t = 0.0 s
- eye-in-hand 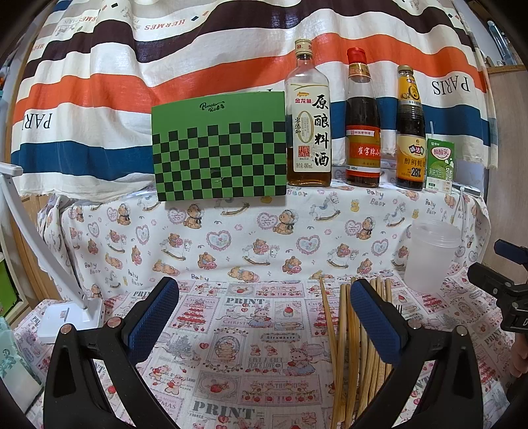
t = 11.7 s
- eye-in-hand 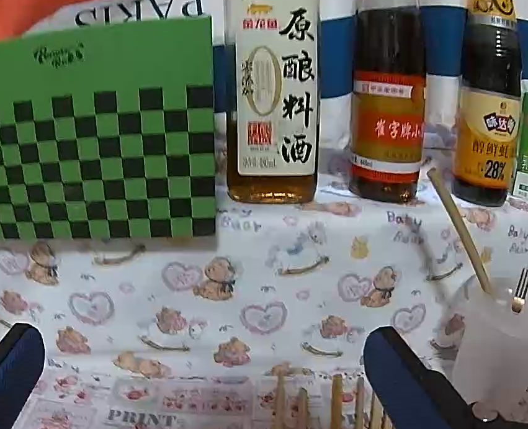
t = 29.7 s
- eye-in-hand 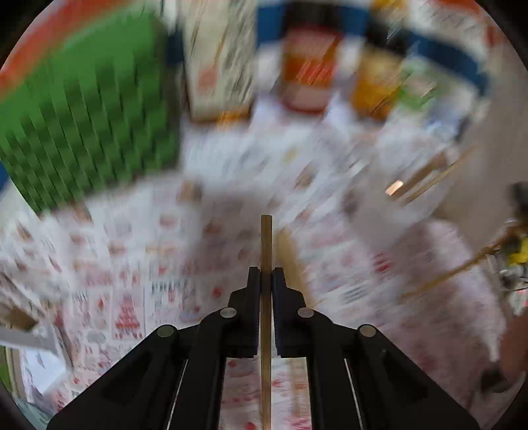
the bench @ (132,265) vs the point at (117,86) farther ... The bench @ (132,265).
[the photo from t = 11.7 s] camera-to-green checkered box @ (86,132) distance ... 20 cm.
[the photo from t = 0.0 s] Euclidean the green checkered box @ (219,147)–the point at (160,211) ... 13 cm.
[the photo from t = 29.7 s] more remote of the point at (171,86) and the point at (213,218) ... The point at (213,218).
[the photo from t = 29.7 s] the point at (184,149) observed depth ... 17 cm.
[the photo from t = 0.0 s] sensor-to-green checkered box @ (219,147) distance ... 23 cm.
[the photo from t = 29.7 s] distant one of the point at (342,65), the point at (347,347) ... The point at (342,65).
